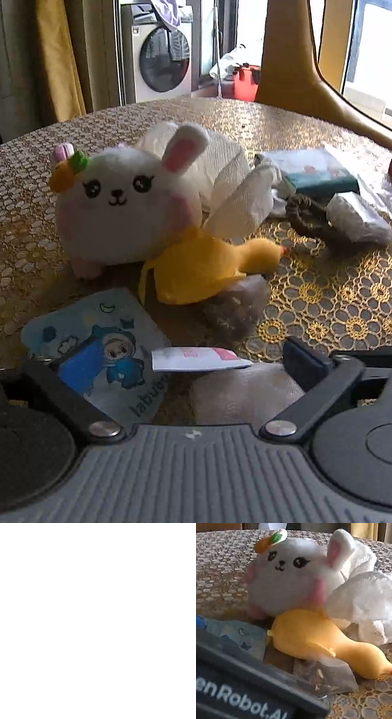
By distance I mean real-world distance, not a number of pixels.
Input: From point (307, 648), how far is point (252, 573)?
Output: 103 millimetres
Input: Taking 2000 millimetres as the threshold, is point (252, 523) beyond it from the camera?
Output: Nope
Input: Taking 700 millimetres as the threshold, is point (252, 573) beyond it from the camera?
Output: Nope
